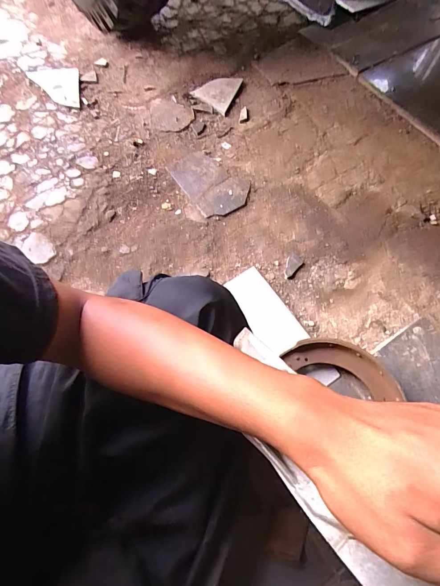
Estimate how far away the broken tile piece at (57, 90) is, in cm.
86.7
